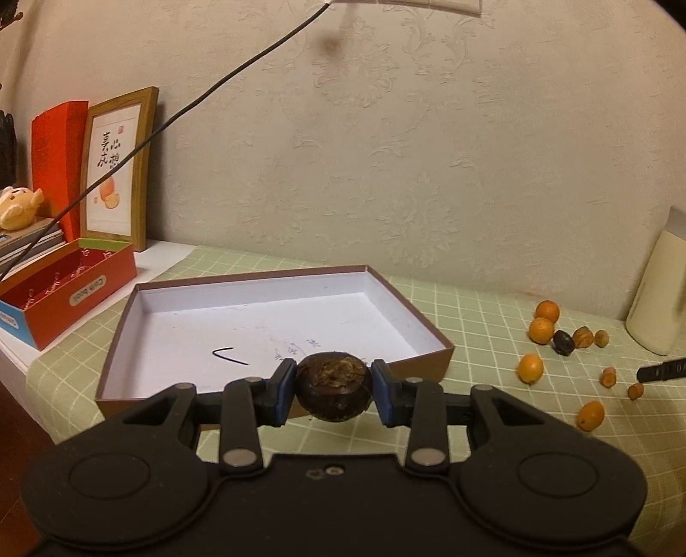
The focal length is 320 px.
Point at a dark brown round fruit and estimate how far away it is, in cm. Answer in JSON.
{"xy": [335, 385], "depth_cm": 13.0}
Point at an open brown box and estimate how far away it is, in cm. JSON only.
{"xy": [142, 325], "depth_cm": 35.3}
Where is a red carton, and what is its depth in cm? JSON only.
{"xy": [69, 287], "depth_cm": 32.0}
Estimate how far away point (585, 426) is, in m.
0.24
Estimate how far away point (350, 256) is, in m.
0.58
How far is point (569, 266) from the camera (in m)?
0.48
